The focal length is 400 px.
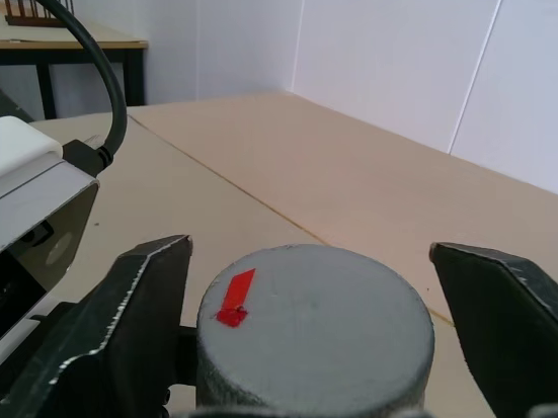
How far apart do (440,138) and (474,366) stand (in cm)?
68.0

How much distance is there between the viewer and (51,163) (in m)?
0.100

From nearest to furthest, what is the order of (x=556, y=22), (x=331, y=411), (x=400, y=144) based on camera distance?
(x=331, y=411)
(x=556, y=22)
(x=400, y=144)

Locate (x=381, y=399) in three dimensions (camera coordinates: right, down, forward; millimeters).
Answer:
(17, 32, 66)

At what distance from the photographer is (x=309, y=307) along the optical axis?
0.253 feet

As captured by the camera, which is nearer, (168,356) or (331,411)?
(331,411)

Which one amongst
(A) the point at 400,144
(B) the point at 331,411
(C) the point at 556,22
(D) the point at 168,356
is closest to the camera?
(B) the point at 331,411

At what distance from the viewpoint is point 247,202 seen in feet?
1.489

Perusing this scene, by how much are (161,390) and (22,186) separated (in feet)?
0.184

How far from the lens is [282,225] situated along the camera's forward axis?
420 millimetres

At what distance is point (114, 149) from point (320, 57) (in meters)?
0.749

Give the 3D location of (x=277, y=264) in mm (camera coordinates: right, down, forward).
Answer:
(0, 12, 87)

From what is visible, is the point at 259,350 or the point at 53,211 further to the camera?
the point at 53,211

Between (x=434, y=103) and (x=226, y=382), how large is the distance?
0.714 meters

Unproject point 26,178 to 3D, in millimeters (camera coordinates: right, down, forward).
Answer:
(-59, -7, 93)

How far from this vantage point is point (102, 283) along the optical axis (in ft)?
0.228

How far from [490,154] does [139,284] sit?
0.694 m

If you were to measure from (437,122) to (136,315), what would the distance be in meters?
0.714

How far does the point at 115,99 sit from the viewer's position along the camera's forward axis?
6.17 inches

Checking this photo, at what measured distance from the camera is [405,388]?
0.071 metres

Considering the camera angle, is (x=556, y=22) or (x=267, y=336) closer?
(x=267, y=336)

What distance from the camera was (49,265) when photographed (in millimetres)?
109

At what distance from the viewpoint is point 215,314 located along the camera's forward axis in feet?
0.251
